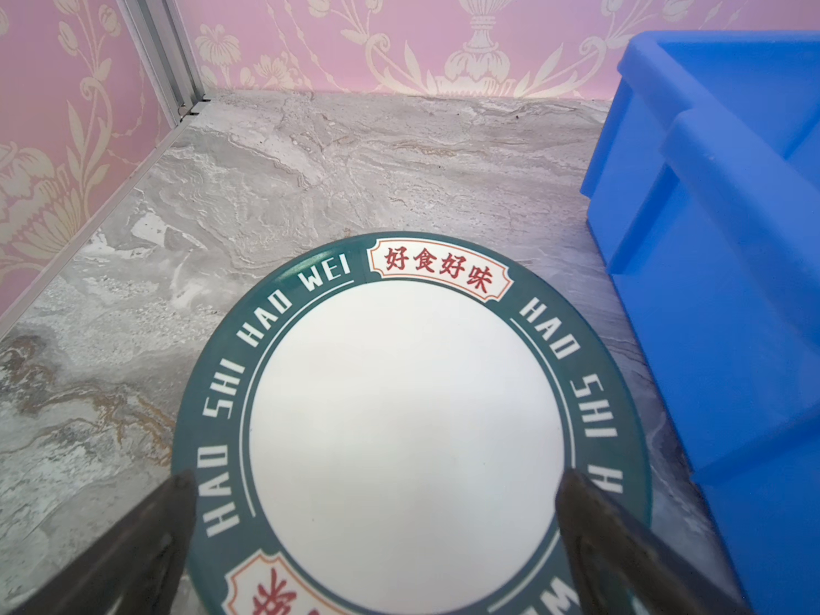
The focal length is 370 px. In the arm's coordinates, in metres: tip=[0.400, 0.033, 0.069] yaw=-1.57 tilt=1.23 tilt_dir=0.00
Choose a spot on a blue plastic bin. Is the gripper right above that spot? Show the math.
Blue plastic bin: pixel (745, 186)
Going straight down, the gripper lands at: (374, 543)
Error right in the image ≈ 0.106 m
Error up in the image ≈ 0.060 m
Image right, in the arm's axes = (cos(yaw), sin(yaw)) = (cos(-1.57), sin(-1.57)) = (0.001, -1.000)
Image up, in the arm's axes = (-sin(yaw), cos(yaw)) = (1.000, 0.001)
Move = error right · image right + error up · image up = 0.106 · (0.001, -1.000) + 0.060 · (1.000, 0.001) = (0.060, -0.106) m
New position = tip + move = (0.400, 0.033) + (0.060, -0.106) = (0.460, -0.073) m
Length of the move = √(0.060² + (-0.106)²) = 0.122 m
Lined up (within 0.02 m)? 0.122 ≥ 0.02, so no
